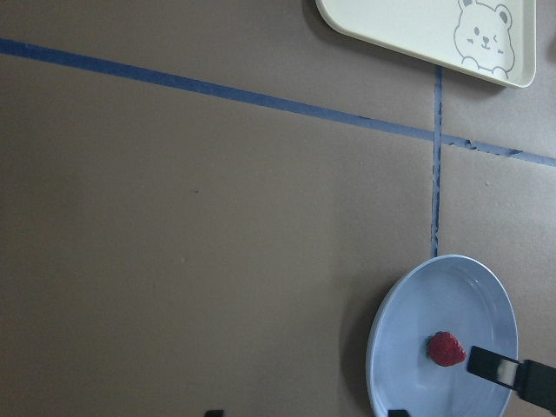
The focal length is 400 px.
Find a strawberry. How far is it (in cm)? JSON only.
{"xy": [445, 349], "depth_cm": 39.2}
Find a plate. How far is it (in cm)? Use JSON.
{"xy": [453, 294], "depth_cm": 42.4}
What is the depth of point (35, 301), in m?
0.265
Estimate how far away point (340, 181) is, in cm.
37.3
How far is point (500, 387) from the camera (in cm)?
42.7
